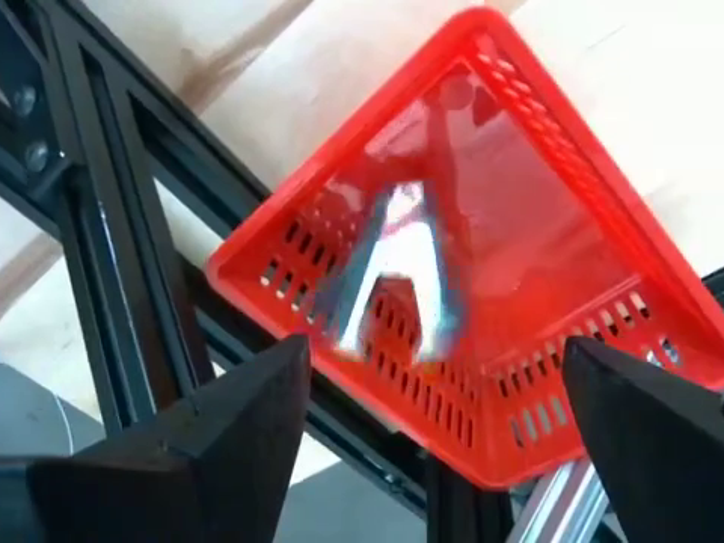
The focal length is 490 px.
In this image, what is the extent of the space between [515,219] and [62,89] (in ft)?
0.552

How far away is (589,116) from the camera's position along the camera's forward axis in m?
0.180

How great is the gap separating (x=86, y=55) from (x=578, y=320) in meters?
0.226

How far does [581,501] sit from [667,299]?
0.291ft

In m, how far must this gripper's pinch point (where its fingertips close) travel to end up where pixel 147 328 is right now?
0.076

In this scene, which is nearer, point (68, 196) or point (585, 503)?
point (68, 196)

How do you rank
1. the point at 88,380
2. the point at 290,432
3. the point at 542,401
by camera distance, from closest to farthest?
the point at 290,432 < the point at 542,401 < the point at 88,380

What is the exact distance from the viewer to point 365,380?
199 mm

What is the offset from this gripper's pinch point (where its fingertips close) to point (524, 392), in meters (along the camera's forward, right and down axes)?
(0.122, 0.062, 0.038)

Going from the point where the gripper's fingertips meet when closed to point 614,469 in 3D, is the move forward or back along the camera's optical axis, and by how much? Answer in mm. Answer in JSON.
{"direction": "back", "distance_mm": 27}

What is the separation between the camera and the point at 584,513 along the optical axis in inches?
7.31

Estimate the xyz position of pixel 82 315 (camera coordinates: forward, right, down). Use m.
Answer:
(0.136, -0.075, 0.012)

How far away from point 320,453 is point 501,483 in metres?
0.139

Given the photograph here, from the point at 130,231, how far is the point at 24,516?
0.386 ft

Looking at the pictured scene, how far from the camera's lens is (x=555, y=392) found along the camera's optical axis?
8.57 inches

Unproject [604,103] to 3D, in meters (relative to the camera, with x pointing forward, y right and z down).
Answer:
(0.177, 0.090, -0.063)

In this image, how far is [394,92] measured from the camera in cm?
12.6

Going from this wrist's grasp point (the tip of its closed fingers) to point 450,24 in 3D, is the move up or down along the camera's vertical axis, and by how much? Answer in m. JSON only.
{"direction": "up", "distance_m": 0.078}

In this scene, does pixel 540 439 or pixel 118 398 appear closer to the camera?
pixel 118 398

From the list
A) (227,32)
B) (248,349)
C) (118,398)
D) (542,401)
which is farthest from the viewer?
(248,349)

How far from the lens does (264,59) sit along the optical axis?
0.178m

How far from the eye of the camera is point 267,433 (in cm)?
7.9

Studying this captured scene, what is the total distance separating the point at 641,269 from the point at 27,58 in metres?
0.236

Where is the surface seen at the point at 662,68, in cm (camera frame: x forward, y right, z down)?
(16.8, 10.8, -7.3)

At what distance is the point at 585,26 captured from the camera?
0.163m

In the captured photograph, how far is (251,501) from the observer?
0.073m

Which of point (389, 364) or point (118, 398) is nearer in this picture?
point (118, 398)
